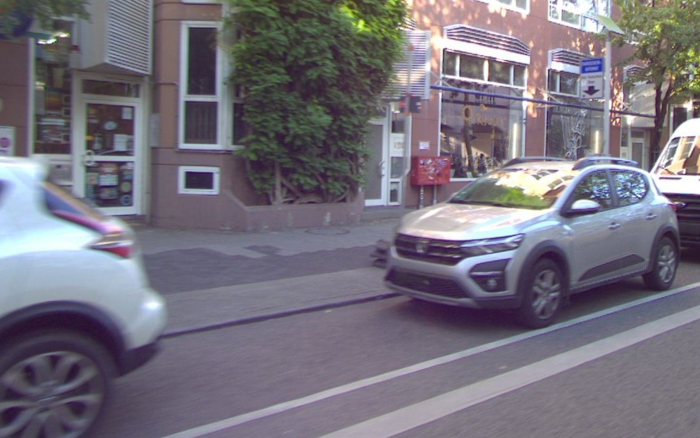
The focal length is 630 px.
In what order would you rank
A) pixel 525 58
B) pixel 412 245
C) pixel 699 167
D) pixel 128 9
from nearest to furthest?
pixel 412 245
pixel 699 167
pixel 128 9
pixel 525 58

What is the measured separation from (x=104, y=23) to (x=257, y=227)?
4.26m

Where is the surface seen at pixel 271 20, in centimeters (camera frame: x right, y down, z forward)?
(-141, -340, 1116)

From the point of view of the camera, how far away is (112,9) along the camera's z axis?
1068cm

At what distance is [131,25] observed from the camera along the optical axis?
11.4 metres

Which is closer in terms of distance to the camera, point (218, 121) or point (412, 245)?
point (412, 245)

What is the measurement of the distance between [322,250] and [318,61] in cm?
384

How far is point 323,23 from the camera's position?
1163 cm

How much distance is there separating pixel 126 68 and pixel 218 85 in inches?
63.1

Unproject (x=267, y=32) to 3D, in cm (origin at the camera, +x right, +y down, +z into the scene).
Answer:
(-146, -318, 1111)

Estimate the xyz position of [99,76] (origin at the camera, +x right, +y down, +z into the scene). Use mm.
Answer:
(-4608, -2556, 11975)

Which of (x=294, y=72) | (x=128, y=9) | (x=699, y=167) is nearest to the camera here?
(x=699, y=167)

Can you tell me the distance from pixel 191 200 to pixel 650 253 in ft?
26.9

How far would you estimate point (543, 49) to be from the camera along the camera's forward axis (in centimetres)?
1980

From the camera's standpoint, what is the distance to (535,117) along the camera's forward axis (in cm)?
1982

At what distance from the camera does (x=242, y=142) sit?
39.4 feet

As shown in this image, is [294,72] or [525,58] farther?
[525,58]

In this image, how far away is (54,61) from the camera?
11809 mm

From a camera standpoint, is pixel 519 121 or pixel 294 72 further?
pixel 519 121

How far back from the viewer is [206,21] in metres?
11.7

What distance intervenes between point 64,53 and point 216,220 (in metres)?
4.05

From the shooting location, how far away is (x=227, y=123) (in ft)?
44.1

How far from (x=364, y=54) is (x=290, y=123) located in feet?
7.17
